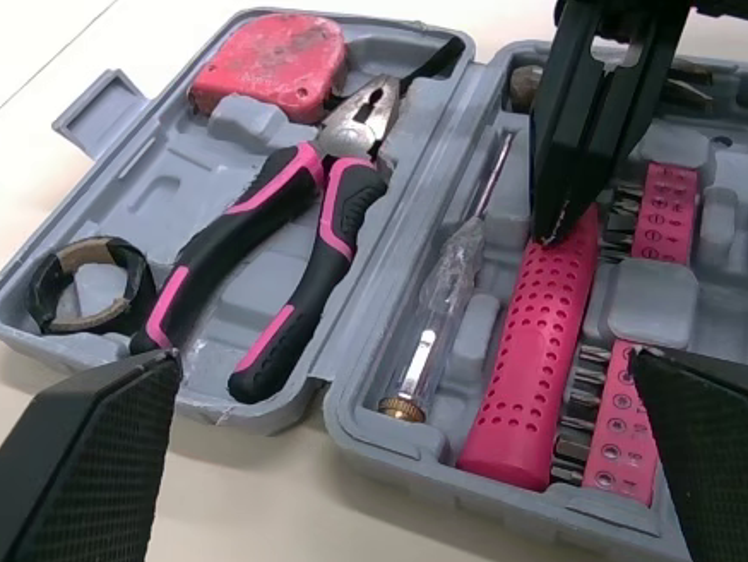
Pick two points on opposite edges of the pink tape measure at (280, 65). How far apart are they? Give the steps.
Physical size ≈ 5.7 cm
Edges: (209, 59), (342, 72)
Size in pixels = sqrt((342 - 209)^2 + (72 - 59)^2) = 134 px
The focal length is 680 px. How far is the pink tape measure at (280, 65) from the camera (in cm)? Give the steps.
Distance = focal length * physical size / size in pixels = 680 * 5.7 / 134 = 28.9 cm
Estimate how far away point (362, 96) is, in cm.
26.4
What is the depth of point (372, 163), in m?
0.247
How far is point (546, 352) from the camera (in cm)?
18.0
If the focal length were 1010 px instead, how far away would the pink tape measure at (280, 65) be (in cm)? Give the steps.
Distance = focal length * physical size / size in pixels = 1010 * 5.7 / 134 = 43.0 cm
